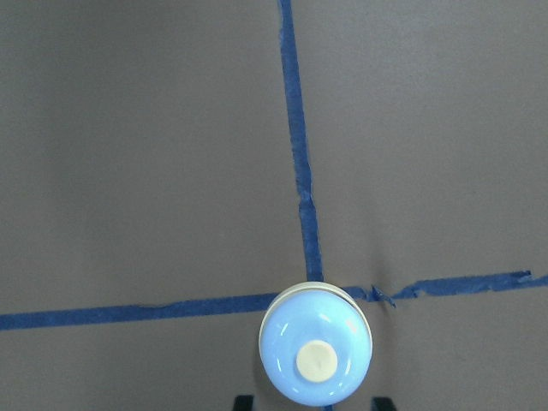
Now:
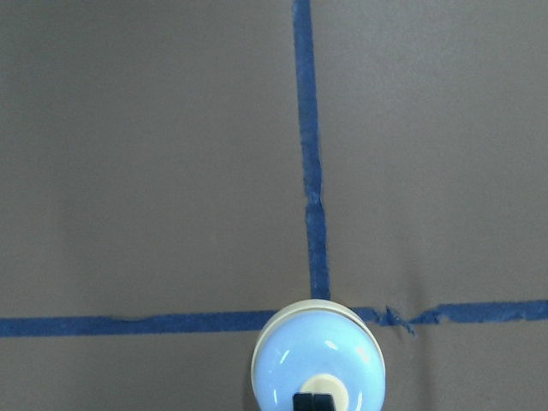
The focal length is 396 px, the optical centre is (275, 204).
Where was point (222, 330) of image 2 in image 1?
[233, 311]
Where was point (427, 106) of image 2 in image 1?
[398, 112]
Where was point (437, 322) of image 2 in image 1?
[416, 296]
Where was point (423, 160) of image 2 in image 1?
[397, 159]
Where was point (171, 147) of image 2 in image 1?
[183, 159]
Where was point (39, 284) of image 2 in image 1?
[78, 280]
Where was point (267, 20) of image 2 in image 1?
[258, 46]
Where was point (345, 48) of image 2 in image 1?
[326, 67]
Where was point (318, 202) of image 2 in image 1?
[309, 199]
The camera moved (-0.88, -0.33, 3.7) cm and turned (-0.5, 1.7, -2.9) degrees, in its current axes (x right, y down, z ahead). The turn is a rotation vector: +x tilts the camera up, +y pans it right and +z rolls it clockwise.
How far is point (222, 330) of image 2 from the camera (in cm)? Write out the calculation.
Same point in image 1: (233, 311)
Lens distortion: small
With the camera's turn undone = (233, 311) rotated by (0.5, -1.7, 2.9) degrees = (216, 305)
Shift in y = 305 - 330 = -25 px
Pixels from centre = 305 - 204 = 101 px
Depth = (focal length * move down - pixels from centre * move ahead) / shift = (396 * (-0.33) - 101 * 3.7) / (-25) = (-130.68 - 373.7) / (-25) = -504.38 / (-25) = 20.2 cm
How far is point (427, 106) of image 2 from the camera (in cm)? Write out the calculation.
Same point in image 1: (398, 112)
Lens distortion: small
With the camera's turn undone = (398, 112) rotated by (0.5, -1.7, 2.9) degrees = (390, 115)
Shift in x = 390 - 427 = -37 px
Pixels from centre = 390 - 275 = 115 px
Depth = (focal length * move right - pixels from centre * move ahead) / shift = (396 * (-0.88) - 115 * 3.7) / (-37) = (-348.48 - 425.5) / (-37) = -773.98 / (-37) = 20.9 cm
